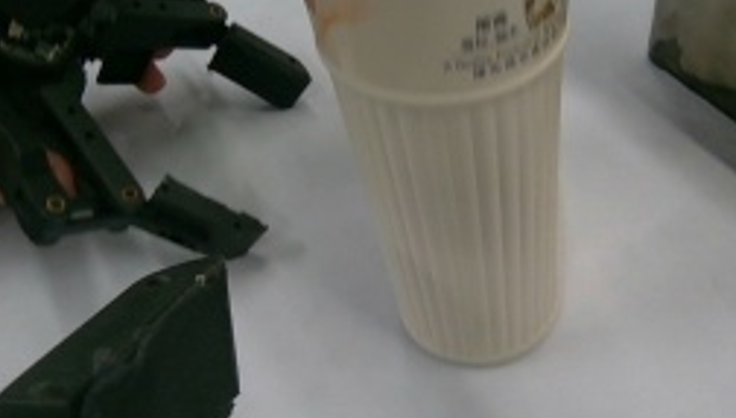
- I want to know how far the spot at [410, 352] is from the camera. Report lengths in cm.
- About 21.1 centimeters
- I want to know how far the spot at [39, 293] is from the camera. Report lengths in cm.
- About 26.1 centimeters
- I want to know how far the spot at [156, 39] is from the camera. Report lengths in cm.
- About 26.9 centimeters
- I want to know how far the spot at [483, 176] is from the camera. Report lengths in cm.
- About 14.7 centimeters
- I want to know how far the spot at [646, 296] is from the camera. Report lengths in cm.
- About 20.5 centimeters
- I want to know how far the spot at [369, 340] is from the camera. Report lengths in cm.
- About 21.8 centimeters
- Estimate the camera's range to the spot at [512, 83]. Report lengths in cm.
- About 13.1 centimeters
